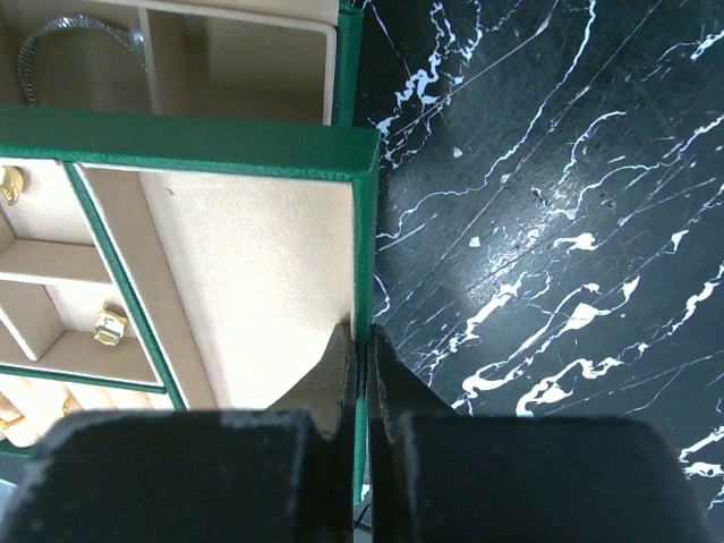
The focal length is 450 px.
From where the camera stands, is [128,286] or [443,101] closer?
[128,286]

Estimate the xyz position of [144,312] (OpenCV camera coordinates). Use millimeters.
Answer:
(-64, 12, 131)

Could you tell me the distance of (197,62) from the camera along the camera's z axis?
0.196 meters

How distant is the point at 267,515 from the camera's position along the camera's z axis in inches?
1.15

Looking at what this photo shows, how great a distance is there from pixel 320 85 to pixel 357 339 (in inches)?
5.00

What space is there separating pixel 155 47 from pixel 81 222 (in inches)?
3.03

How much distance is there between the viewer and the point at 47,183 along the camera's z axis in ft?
0.423

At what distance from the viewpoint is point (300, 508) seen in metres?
0.034

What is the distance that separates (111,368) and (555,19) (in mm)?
219

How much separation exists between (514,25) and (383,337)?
145 mm

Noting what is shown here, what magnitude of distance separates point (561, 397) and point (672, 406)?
72mm

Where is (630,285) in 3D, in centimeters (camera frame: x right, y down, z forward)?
(14.7, 0.7, 24.0)

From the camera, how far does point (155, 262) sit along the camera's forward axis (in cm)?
13.0

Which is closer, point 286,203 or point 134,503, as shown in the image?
point 134,503

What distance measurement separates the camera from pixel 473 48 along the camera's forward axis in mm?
189

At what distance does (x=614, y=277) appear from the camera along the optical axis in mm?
238

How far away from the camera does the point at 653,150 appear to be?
0.668 feet

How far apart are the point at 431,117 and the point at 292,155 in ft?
0.410

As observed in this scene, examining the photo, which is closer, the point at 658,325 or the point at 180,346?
the point at 180,346

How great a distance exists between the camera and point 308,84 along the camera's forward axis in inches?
7.84

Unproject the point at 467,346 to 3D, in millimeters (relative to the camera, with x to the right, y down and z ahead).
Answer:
(64, 45, 268)

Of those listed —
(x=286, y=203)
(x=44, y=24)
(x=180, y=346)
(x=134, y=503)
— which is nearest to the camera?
(x=134, y=503)

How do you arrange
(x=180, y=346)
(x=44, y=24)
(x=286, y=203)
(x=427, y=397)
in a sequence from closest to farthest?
(x=427, y=397) → (x=286, y=203) → (x=180, y=346) → (x=44, y=24)
